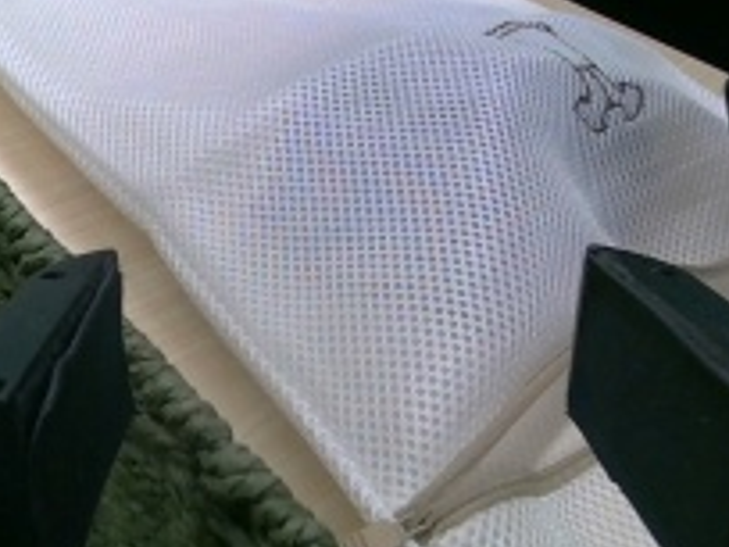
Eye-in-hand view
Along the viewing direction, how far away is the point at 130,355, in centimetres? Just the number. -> 11.6
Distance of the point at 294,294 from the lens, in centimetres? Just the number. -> 26.9
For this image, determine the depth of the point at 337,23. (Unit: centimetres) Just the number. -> 46.6
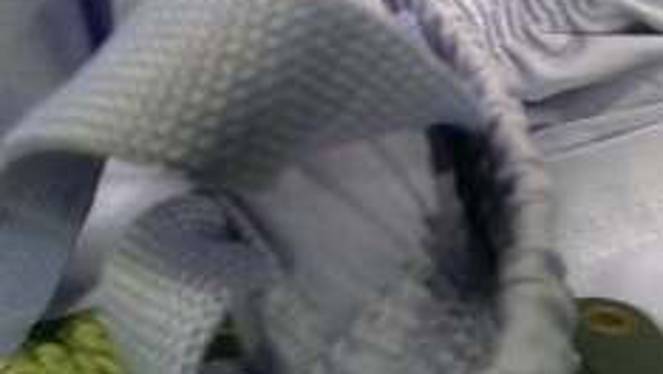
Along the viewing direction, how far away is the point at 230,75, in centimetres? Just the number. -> 5.7
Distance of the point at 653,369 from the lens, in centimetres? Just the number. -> 6.9
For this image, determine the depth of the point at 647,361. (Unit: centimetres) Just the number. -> 7.1
